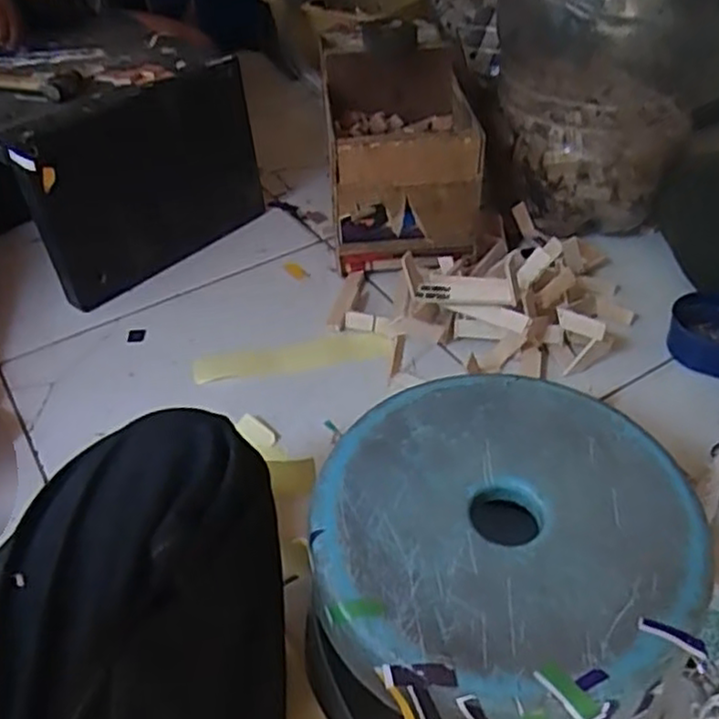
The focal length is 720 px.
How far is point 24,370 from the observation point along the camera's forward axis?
76.4cm

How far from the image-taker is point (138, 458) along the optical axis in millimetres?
429

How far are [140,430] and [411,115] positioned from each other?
56.1 cm

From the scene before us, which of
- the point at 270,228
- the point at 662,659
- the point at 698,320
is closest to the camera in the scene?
the point at 662,659

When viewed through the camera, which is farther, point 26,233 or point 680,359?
point 26,233

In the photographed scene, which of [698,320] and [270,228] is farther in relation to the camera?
[270,228]

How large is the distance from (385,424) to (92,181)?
502 millimetres

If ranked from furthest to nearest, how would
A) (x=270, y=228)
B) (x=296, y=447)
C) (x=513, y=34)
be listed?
(x=270, y=228), (x=513, y=34), (x=296, y=447)

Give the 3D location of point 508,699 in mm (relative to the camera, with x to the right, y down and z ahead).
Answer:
(71, 161, 336)

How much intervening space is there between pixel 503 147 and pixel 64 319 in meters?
0.54

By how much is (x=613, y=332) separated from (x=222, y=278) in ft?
1.47

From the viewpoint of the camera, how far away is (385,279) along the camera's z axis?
2.808 feet

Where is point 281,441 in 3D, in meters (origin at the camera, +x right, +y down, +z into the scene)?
(-0.072, 0.076, 0.668)

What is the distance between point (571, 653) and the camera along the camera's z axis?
0.35 meters

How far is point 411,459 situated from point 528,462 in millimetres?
73

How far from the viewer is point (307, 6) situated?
1.16 meters

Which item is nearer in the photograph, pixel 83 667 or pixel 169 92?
pixel 83 667

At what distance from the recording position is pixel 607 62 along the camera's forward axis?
31.16 inches

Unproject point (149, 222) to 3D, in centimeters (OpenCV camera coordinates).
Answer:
(-24.5, -16.0, 85.0)

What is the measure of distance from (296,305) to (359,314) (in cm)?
9.0

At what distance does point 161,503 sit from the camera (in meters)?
0.40

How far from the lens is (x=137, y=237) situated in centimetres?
84.8

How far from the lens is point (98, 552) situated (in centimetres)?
39.1
